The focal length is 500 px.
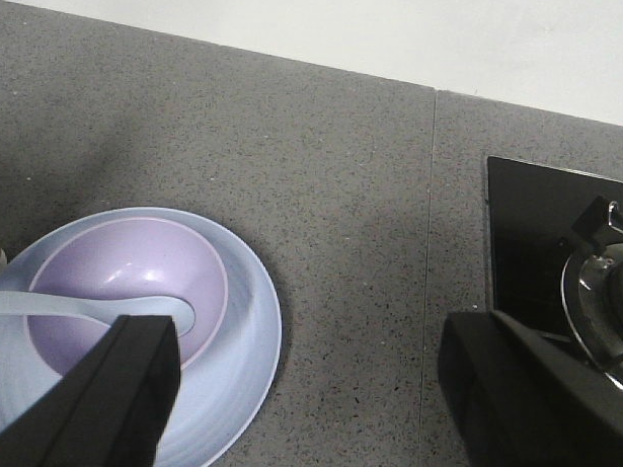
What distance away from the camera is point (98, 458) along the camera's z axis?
69 mm

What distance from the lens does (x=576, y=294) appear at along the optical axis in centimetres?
45.0

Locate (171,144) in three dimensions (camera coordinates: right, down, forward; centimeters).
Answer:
(-14.5, -9.3, 51.7)

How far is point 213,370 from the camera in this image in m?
0.379

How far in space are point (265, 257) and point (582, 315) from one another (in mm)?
279

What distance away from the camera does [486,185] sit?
53.2 centimetres

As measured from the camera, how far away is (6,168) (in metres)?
0.476

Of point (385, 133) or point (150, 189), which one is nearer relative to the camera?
point (150, 189)

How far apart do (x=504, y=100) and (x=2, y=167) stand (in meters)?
0.559

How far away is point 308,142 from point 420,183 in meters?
0.128

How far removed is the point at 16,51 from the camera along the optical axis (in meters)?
0.575

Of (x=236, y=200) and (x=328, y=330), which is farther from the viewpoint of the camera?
(x=236, y=200)

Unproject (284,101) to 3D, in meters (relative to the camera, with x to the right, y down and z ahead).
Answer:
(-0.032, -0.152, 0.573)

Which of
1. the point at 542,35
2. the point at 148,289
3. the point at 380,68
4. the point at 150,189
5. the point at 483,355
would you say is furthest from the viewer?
the point at 380,68

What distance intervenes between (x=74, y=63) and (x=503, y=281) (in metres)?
0.520

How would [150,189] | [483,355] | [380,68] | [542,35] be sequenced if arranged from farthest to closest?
[380,68] > [542,35] > [150,189] > [483,355]

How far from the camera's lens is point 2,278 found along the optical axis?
0.383 meters

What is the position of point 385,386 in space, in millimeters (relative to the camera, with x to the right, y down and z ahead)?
(57, 119, 395)

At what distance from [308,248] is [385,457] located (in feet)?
0.599

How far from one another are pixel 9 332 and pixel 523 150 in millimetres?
531

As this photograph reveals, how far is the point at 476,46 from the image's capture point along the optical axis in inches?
22.29

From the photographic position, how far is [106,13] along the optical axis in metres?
0.619

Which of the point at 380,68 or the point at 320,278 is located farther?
the point at 380,68
